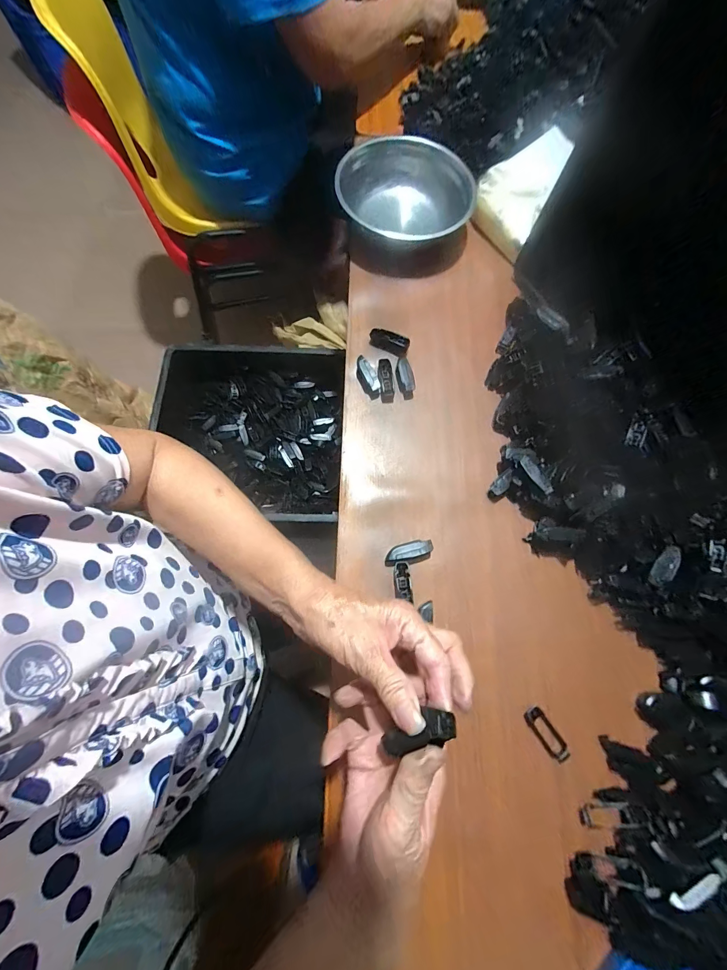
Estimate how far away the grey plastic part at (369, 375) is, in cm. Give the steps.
Edge pixels: (361, 355), (374, 400)
Real size ≈ 6.2 cm
Size in the image = √((374 - 361)² + (400 - 355)²) = 47 px
Focal length ≈ 340 px
Distance from the camera = focal length · real size / size in the image = 340 · 6.2 / 47 = 44.9 cm
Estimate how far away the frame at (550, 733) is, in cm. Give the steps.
Edge pixels: (528, 708), (566, 761)
Real size ≈ 6.6 cm
Size in the image = √((566 - 528)² + (761 - 708)²) = 65 px
Distance from the camera = focal length · real size / size in the image = 340 · 6.6 / 65 = 34.5 cm
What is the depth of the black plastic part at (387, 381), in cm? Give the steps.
Edge pixels: (383, 358), (389, 403)
Real size ≈ 6.1 cm
Size in the image = √((389 - 383)² + (403 - 358)²) = 45 px
Distance from the camera = focal length · real size / size in the image = 340 · 6.1 / 45 = 46.1 cm
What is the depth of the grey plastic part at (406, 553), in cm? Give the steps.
Edge pixels: (384, 559), (433, 547)
Real size ≈ 5.8 cm
Size in the image = √((433 - 384)² + (559 - 547)²) = 50 px
Distance from the camera = focal length · real size / size in the image = 340 · 5.8 / 50 = 39.4 cm
